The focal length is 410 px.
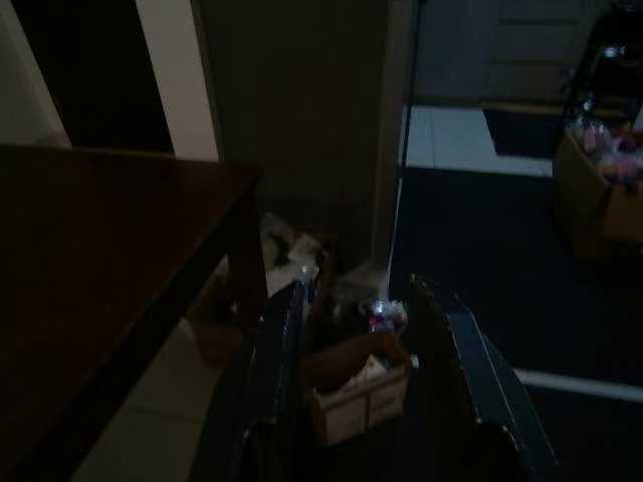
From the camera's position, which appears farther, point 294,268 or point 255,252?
point 294,268

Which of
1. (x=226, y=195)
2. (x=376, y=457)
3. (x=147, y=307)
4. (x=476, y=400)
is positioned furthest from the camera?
(x=376, y=457)

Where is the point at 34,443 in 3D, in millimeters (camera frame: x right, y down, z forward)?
(-168, 117, 237)

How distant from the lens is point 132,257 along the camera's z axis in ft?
1.260

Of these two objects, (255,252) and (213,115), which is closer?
(255,252)

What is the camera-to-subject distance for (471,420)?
0.068 metres

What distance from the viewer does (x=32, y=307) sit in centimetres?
32.9

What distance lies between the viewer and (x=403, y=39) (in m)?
0.916

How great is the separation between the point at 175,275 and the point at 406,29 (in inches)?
31.24

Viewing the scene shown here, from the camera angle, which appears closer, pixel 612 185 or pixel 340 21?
pixel 340 21

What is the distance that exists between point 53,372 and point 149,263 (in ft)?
0.398

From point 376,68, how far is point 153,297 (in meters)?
0.808

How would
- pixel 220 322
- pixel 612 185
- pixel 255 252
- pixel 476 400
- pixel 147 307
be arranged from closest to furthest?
1. pixel 476 400
2. pixel 147 307
3. pixel 255 252
4. pixel 220 322
5. pixel 612 185

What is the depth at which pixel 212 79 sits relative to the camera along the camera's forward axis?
1.043 m

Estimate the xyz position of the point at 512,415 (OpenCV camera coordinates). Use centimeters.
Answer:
(3.1, 3.0, 6.9)

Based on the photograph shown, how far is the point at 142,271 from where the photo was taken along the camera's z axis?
0.367m

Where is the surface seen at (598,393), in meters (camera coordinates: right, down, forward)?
(0.648, 0.368, 0.985)

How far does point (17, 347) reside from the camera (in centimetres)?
29.5

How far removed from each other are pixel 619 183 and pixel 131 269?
4.496 ft

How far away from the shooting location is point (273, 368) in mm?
77

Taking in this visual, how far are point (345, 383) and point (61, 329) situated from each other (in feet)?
2.373

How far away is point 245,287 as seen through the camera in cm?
59.9

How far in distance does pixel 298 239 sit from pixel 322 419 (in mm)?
539
